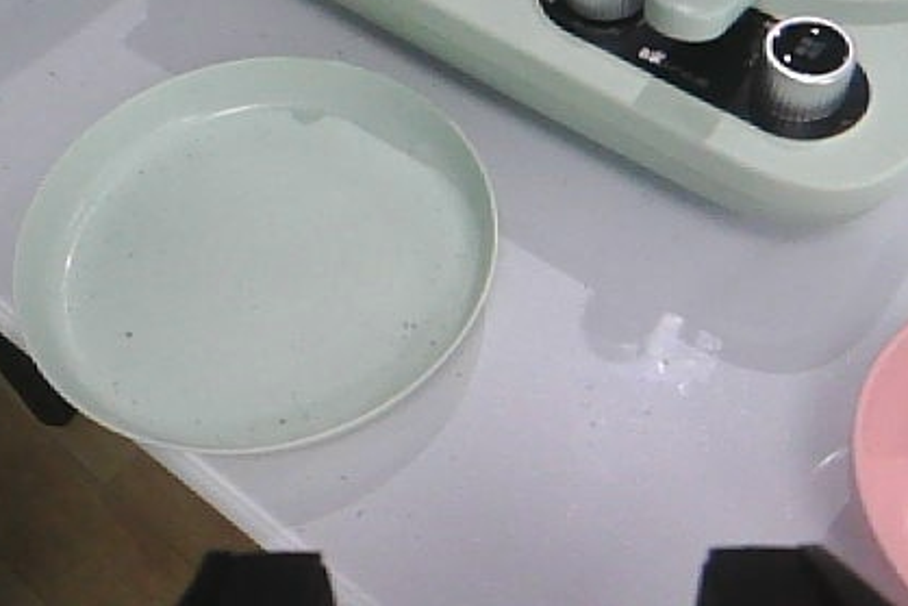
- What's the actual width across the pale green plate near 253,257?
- Something like 0.183 meters.
